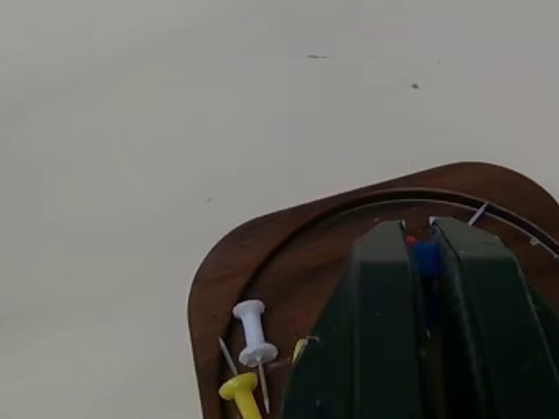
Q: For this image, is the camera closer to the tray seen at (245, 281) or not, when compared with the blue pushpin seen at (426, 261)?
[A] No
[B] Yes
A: [A] No
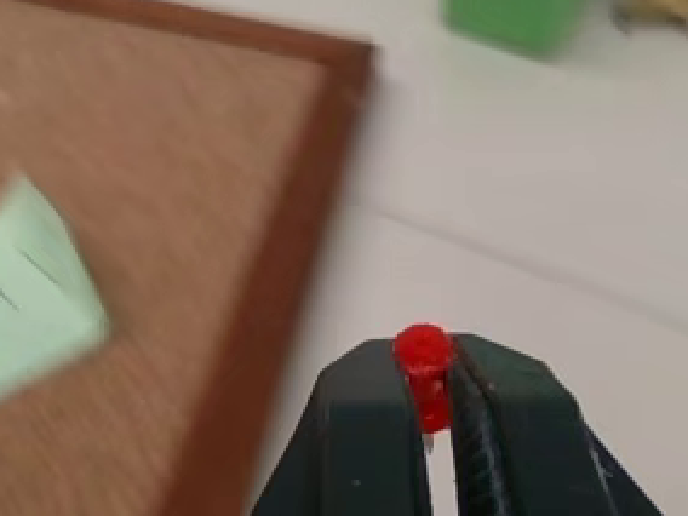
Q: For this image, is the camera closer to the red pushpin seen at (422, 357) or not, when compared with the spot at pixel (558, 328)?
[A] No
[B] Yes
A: [B] Yes
